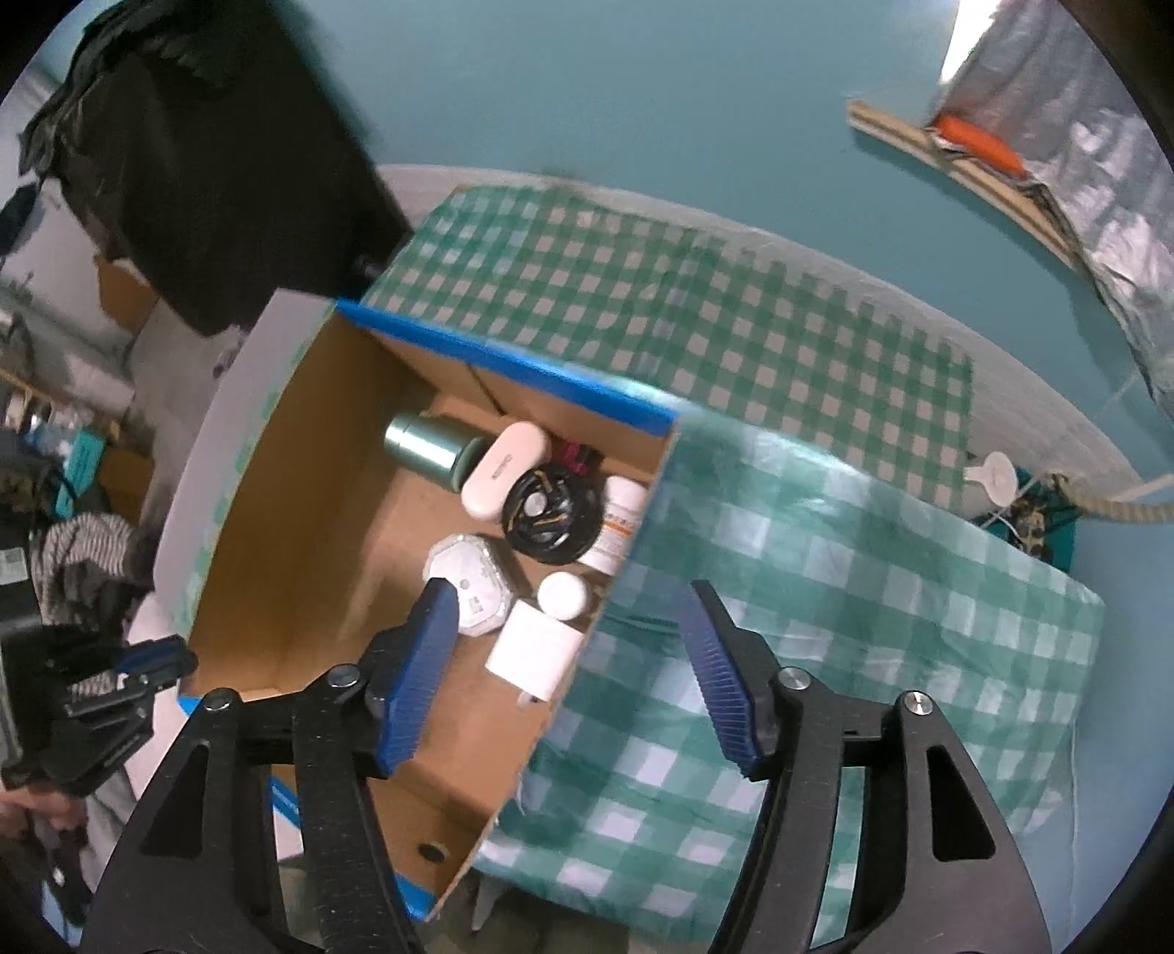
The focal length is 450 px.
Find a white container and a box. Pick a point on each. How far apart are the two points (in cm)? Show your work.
White container: at (625, 498), depth ≈ 27.4 cm
Box: at (295, 544), depth ≈ 29.4 cm
Gap across the image ≈ 24.3 cm
Depth gap = 29.4 − 27.4 = 2.0 cm
Total distance = √(gap across the image² + depth gap²) = √(24.3² + 2.0²) = 24.4 cm
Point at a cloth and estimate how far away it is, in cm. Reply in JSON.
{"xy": [711, 323], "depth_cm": 68.6}
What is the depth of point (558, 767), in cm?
26.4
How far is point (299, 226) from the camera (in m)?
0.801
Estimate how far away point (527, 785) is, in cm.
26.2
